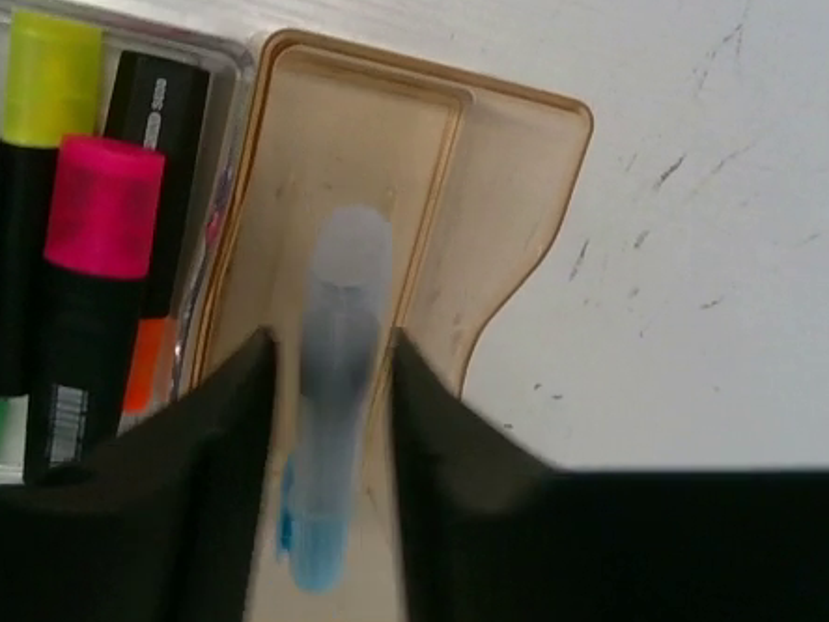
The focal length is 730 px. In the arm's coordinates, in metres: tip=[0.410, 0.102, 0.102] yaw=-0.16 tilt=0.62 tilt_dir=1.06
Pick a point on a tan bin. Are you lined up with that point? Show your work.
Tan bin: at (512, 159)
Going straight down, the gripper lands at: (278, 232)
Error right in the picture ≈ 0.078 m
Error up in the picture ≈ 0.020 m
Picture right, in the arm's axes = (cos(yaw), sin(yaw)) = (cos(-0.16), sin(-0.16)) = (0.987, -0.159)
Picture up, in the arm's axes = (-sin(yaw), cos(yaw)) = (0.159, 0.987)
Move = error right · picture right + error up · picture up = 0.078 · (0.987, -0.159) + 0.020 · (0.159, 0.987) = (0.080, 0.007) m
New position = tip + move = (0.410, 0.102) + (0.080, 0.007) = (0.490, 0.109) m
Length of the move = √(0.080² + 0.007²) = 0.080 m
Lined up (within 0.02 m)? 0.080 ≥ 0.02, so no
